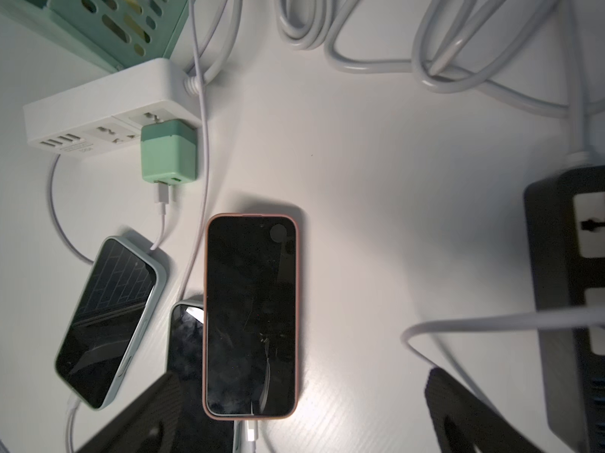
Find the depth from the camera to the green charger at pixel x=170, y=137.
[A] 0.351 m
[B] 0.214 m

B

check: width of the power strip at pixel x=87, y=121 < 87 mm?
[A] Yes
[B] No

A

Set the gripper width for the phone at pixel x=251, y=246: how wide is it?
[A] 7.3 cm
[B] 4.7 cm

A

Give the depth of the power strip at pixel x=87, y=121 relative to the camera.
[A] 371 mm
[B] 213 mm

B

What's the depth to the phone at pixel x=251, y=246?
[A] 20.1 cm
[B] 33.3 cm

A

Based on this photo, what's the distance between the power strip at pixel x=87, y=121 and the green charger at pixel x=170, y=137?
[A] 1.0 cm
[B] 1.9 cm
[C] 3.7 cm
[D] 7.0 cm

D

